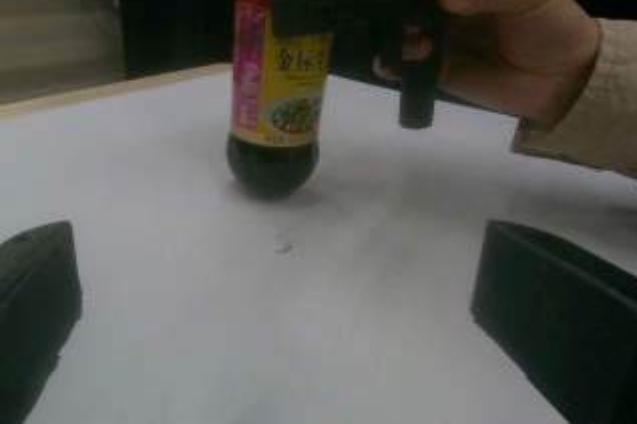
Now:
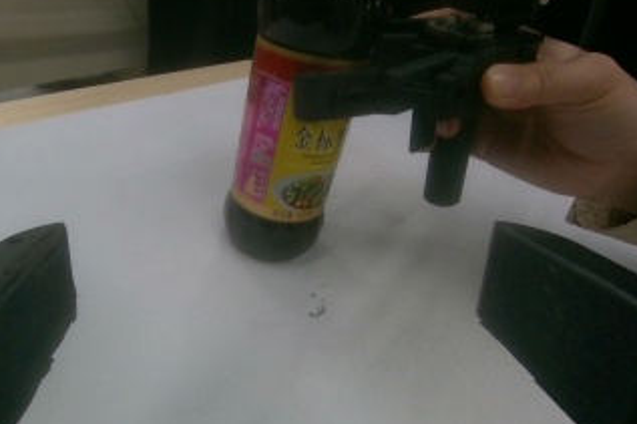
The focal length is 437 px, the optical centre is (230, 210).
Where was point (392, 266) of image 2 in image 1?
[387, 205]
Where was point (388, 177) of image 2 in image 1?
[373, 138]
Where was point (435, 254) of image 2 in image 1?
[426, 193]
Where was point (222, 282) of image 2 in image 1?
[224, 226]
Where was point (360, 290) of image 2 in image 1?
[359, 225]
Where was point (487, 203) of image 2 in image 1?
[470, 153]
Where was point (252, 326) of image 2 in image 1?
[258, 258]
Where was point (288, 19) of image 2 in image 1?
out of view
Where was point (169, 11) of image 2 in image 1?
[144, 32]
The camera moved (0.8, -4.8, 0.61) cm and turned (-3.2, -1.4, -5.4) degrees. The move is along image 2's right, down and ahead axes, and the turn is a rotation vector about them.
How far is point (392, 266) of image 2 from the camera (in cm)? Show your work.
Same point in image 1: (387, 205)
Lens distortion: small
Without the rotation = (387, 205) rotated by (3.2, 1.4, 5.4) degrees = (400, 196)
Parallax in y = 196 - 266 = -70 px
Pixels from centre = 196 - 210 = -14 px
Depth = (focal length · move down - pixels from centre · move ahead) / parallax = (437 · (-4.8) - (-14) · 0.61) / (-70) = (-2097.6 - (-8.54)) / (-70) = -2089.06 / (-70) = 29.8 cm
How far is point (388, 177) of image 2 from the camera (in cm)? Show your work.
Same point in image 1: (373, 138)
Lens distortion: small
Without the rotation = (373, 138) rotated by (3.2, 1.4, 5.4) degrees = (394, 127)
Parallax in y = 127 - 177 = -50 px
Pixels from centre = 127 - 210 = -83 px
Depth = (focal length · move down - pixels from centre · move ahead) / parallax = (437 · (-4.8) - (-83) · 0.61) / (-50) = (-2097.6 - (-50.63)) / (-50) = -2046.97 / (-50) = 40.9 cm
